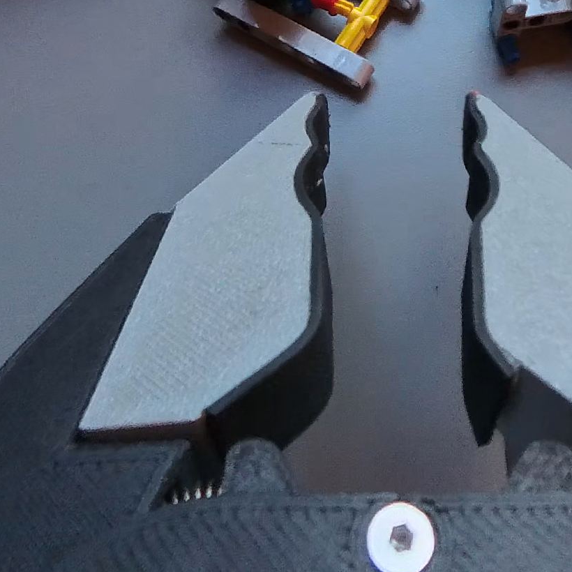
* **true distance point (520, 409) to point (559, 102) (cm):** 11.9
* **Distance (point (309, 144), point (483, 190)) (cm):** 3.6
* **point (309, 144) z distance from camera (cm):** 11.0
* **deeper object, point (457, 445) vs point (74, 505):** point (457, 445)
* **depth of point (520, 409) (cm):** 7.0
